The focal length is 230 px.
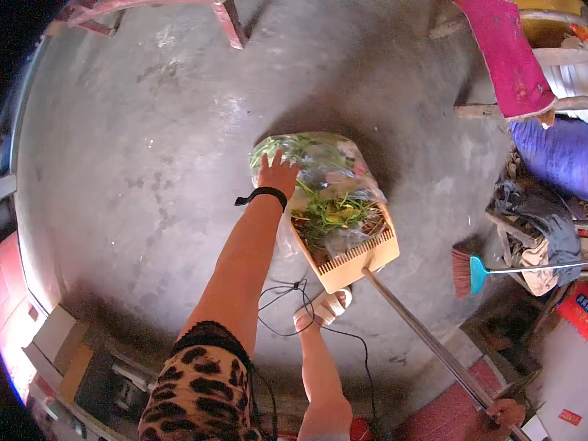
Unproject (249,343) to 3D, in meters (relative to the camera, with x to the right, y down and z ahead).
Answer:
(-0.057, 0.141, 0.233)

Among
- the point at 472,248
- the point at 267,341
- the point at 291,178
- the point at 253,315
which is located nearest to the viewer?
the point at 253,315

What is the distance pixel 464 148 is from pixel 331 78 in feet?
1.77

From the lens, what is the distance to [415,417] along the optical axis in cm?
97.1

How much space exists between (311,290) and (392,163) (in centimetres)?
53.3

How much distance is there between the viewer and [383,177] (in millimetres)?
722

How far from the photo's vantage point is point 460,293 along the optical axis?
82.4 centimetres

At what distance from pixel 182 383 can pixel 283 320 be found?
0.80m

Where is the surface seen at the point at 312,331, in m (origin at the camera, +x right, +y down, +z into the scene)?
(0.055, 0.381, 0.711)

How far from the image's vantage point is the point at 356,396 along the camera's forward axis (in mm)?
1054

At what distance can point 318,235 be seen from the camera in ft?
1.97

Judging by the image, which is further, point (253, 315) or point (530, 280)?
point (530, 280)

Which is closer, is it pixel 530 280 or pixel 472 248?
pixel 530 280

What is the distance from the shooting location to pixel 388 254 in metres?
0.60

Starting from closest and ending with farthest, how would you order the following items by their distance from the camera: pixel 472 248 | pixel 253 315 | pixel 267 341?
pixel 253 315, pixel 472 248, pixel 267 341

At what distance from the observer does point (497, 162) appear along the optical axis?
0.65 meters

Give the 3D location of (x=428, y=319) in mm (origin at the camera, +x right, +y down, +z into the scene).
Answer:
(631, 473, 864)

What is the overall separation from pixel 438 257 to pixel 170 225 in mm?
1092

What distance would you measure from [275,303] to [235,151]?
1.976 feet

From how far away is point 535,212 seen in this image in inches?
19.26

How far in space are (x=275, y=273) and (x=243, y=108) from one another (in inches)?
22.30

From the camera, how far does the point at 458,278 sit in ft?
2.66

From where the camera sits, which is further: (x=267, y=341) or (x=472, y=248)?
(x=267, y=341)
